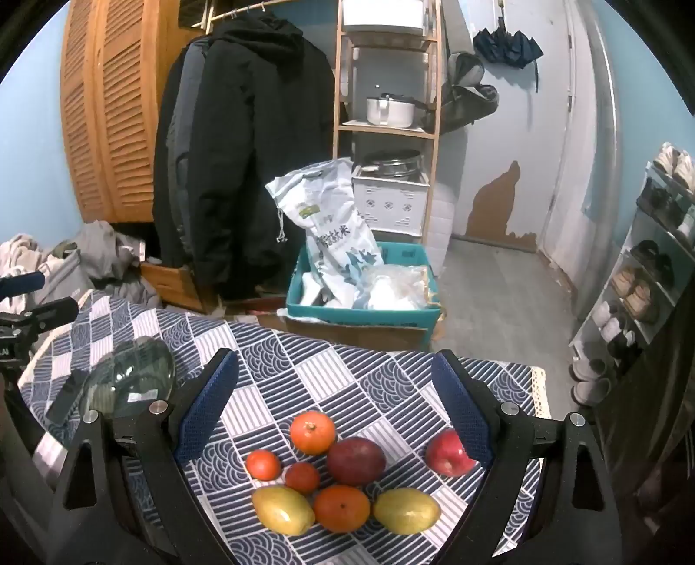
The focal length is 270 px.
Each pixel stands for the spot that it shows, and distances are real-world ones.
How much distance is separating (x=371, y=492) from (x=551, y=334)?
114.6 centimetres

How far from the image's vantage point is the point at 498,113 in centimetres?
106.4

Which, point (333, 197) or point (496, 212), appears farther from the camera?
point (496, 212)

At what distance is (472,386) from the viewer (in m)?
0.082

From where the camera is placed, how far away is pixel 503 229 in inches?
57.78

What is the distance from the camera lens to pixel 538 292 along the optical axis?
1.161 meters

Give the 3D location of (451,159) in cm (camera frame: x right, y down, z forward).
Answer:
(46.1, -48.3, 91.9)

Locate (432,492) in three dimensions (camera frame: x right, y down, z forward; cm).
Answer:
(13.2, 28.7, 26.4)

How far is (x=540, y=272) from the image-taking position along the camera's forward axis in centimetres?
130.4

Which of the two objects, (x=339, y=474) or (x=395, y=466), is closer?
(x=339, y=474)

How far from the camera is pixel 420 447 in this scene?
32.5 centimetres

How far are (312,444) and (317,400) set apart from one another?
0.094m

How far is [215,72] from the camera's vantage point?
0.450 metres

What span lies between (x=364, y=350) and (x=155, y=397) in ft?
1.254

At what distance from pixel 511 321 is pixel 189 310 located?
4.627 ft

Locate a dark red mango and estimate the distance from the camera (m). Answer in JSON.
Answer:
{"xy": [356, 460], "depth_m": 0.268}

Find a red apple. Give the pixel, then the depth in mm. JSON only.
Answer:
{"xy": [447, 454], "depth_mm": 263}

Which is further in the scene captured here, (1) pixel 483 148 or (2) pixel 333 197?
(1) pixel 483 148

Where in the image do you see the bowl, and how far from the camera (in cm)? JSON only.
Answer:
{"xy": [130, 384], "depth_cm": 37.5}

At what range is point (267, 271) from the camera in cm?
76.7
